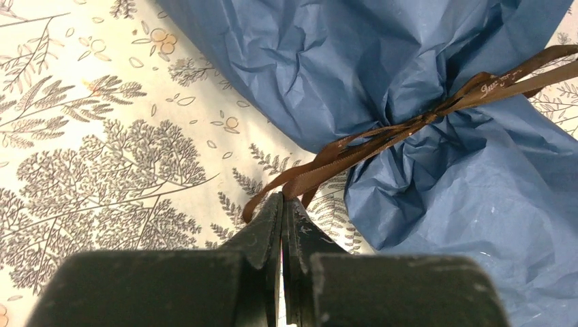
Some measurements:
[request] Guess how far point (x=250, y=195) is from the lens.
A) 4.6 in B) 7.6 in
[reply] B
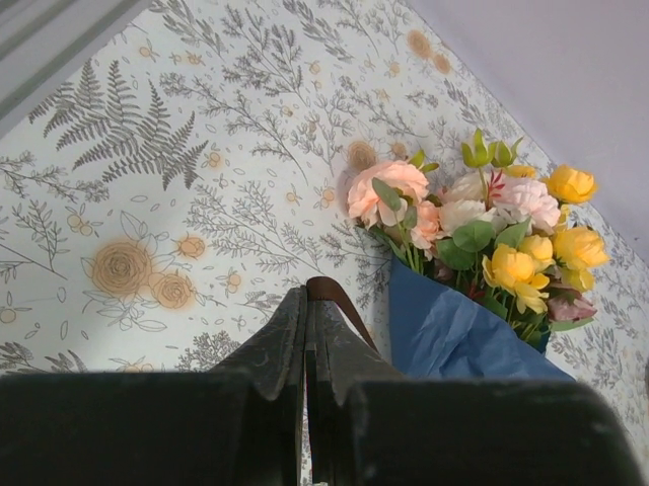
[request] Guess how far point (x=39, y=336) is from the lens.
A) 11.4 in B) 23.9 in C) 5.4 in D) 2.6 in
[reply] A
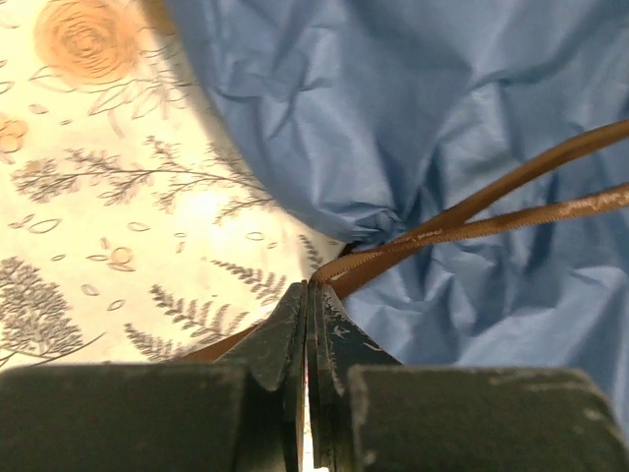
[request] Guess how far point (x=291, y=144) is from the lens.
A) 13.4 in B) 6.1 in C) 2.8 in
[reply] B
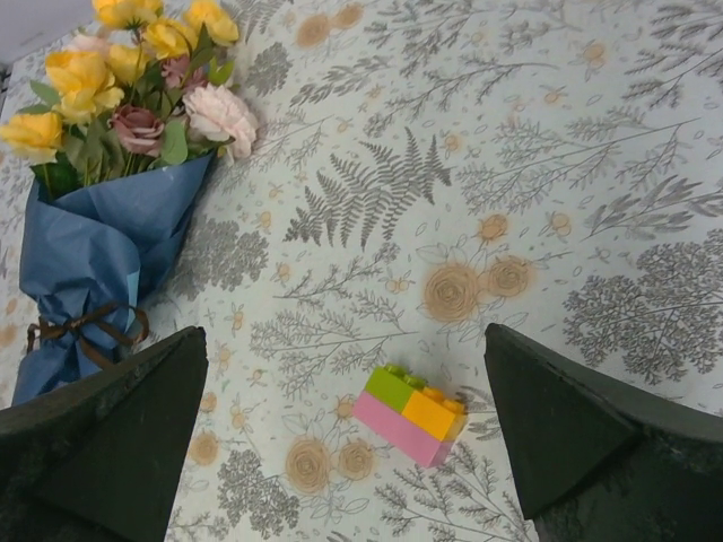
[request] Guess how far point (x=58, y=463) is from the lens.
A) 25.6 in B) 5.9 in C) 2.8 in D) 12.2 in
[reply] C
